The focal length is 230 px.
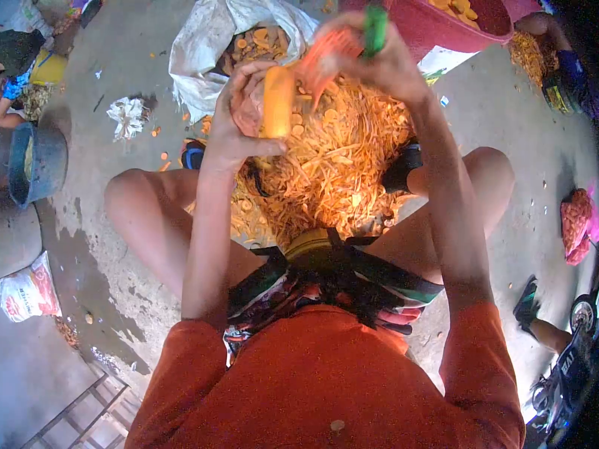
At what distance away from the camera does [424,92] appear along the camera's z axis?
0.665 ft

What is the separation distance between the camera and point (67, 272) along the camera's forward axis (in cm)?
92.6

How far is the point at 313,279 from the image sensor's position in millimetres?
436

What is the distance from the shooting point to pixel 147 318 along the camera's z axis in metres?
0.94

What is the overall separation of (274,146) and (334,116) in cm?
38.7

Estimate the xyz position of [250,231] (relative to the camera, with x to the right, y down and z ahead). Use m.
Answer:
(-0.176, 0.026, 0.814)

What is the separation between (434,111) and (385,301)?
31.2 centimetres

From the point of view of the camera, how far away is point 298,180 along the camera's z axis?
67.0 cm

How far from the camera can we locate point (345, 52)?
0.20 metres

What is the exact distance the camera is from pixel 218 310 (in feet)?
1.00

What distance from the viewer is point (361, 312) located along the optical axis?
1.239 ft

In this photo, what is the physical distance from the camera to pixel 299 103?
1.696ft

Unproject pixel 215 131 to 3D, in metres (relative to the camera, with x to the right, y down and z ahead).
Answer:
(-0.098, -0.113, 0.250)

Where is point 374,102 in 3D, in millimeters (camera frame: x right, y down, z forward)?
(244, -375, 622)
